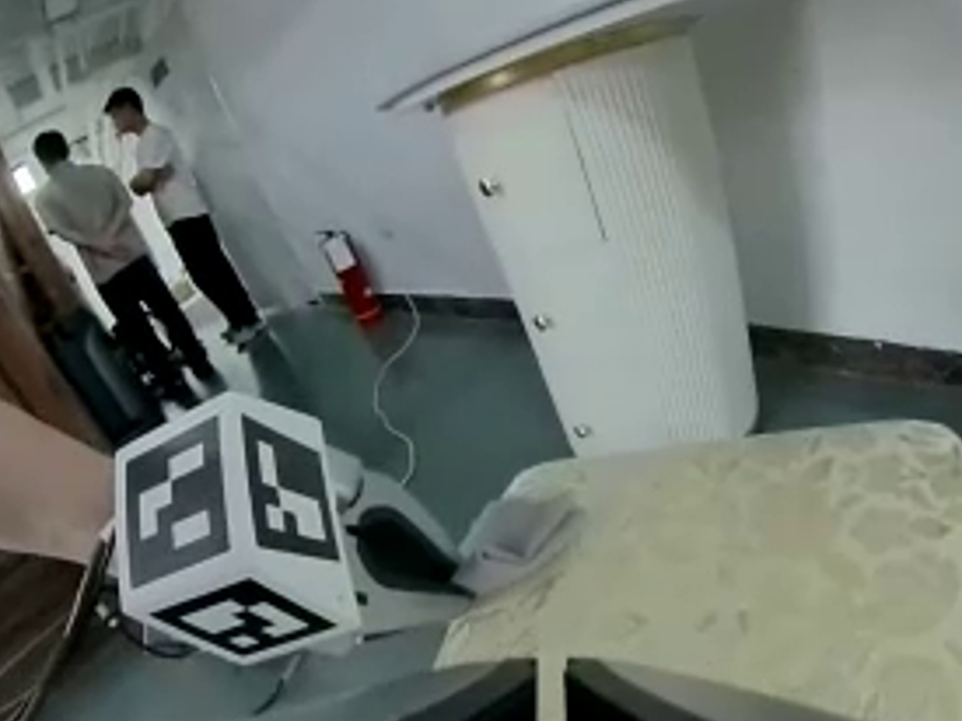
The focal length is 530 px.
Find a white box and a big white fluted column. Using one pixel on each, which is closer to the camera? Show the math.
White box: pixel (232, 544), depth: about 14.9 cm
Big white fluted column: pixel (589, 152), depth: about 64.9 cm
Compare the depths: 14.9 < 64.9
Closer: white box
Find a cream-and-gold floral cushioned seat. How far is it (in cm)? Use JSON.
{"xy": [823, 568], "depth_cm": 25.9}
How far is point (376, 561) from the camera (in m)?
0.263
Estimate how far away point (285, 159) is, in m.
2.422
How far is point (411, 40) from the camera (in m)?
1.405
